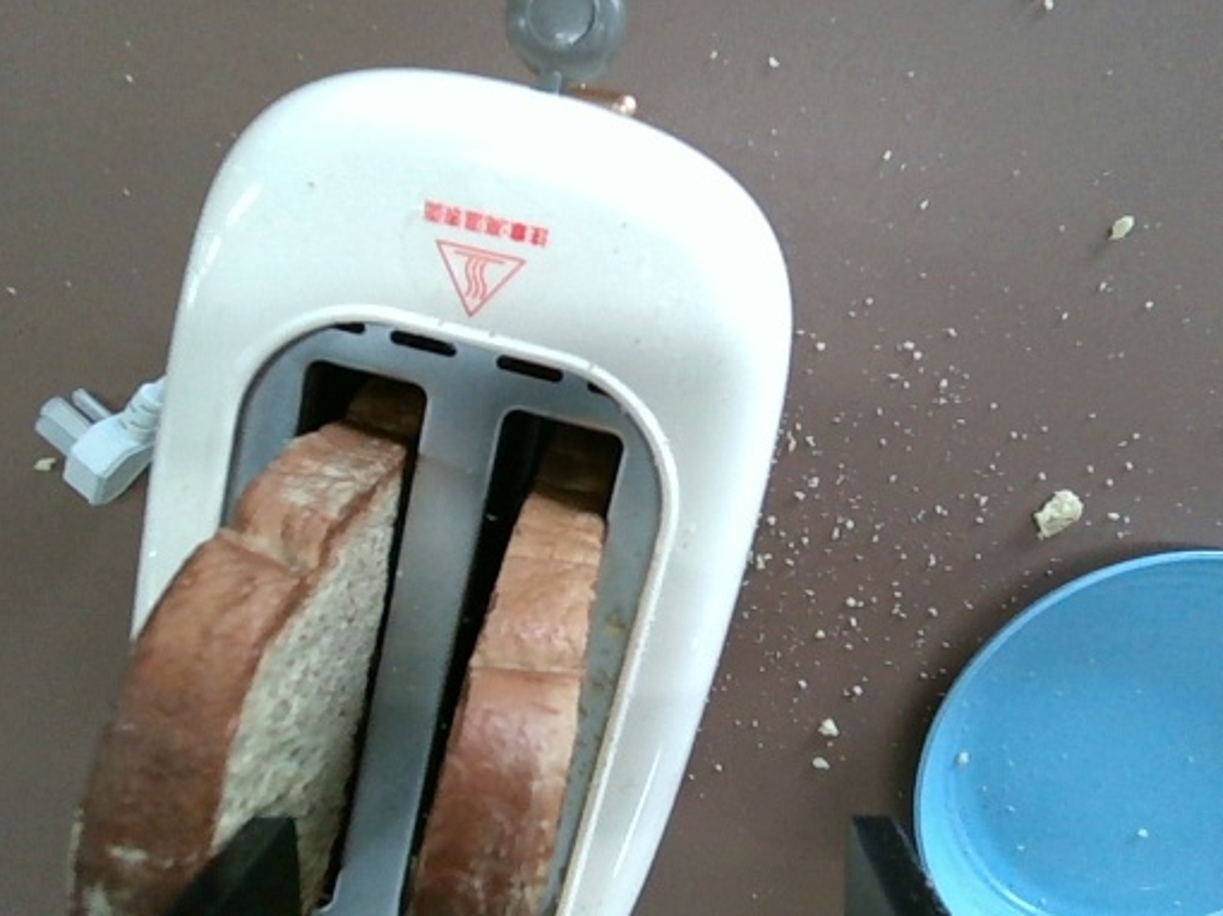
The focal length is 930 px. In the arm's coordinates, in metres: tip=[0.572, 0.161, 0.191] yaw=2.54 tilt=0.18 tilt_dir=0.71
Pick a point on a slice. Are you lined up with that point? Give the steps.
Slice: pixel (233, 725)
Spot straight below the gripper: (593, 729)
Offset right in the picture ≈ -0.043 m
Offset up in the picture ≈ 0.038 m
Picture right, in the arm's axes = (cos(yaw), sin(yaw)) = (cos(2.54), sin(2.54)) = (-0.824, 0.566)
Picture up, in the arm's axes = (-sin(yaw), cos(yaw)) = (-0.566, -0.824)
Move = offset right · picture right + offset up · picture up = -0.043 · (-0.824, 0.566) + 0.038 · (-0.566, -0.824) = (0.014, -0.056) m
Target = tip + move = (0.572, 0.161) + (0.014, -0.056) = (0.586, 0.105) m
Length of the move = √(0.014² + (-0.056)²) = 0.058 m
Lined up (within 0.02 m)? 0.058 ≥ 0.02, so no
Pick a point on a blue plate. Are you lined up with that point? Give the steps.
Blue plate: pixel (1157, 775)
Spot straight below the gripper: (593, 729)
Offset right in the picture ≈ 0.209 m
Offset up in the picture ≈ -0.110 m
Picture right, in the arm's axes = (cos(yaw), sin(yaw)) = (cos(2.54), sin(2.54)) = (-0.824, 0.566)
Picture up, in the arm's axes = (-sin(yaw), cos(yaw)) = (-0.566, -0.824)
Move = offset right · picture right + offset up · picture up = 0.209 · (-0.824, 0.566) + (-0.110) · (-0.566, -0.824) = (-0.110, 0.209) m
Target = tip + move = (0.572, 0.161) + (-0.110, 0.209) = (0.462, 0.370) m
Length of the move = √((-0.110)² + 0.209²) = 0.236 m
Lined up (within 0.02 m)? 0.236 ≥ 0.02, so no
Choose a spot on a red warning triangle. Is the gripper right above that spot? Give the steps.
Red warning triangle: pixel (478, 272)
Spot straight below the gripper: (593, 729)
Offset right in the picture ≈ -0.019 m
Offset up in the picture ≈ 0.096 m
Picture right, in the arm's axes = (cos(yaw), sin(yaw)) = (cos(2.54), sin(2.54)) = (-0.824, 0.566)
Picture up, in the arm's axes = (-sin(yaw), cos(yaw)) = (-0.566, -0.824)
Move = offset right · picture right + offset up · picture up = -0.019 · (-0.824, 0.566) + 0.096 · (-0.566, -0.824) = (-0.039, -0.090) m
Target = tip + move = (0.572, 0.161) + (-0.039, -0.090) = (0.533, 0.071) m
Length of the move = √((-0.039)² + (-0.090)²) = 0.098 m
Lined up (within 0.02 m)? 0.098 ≥ 0.02, so no
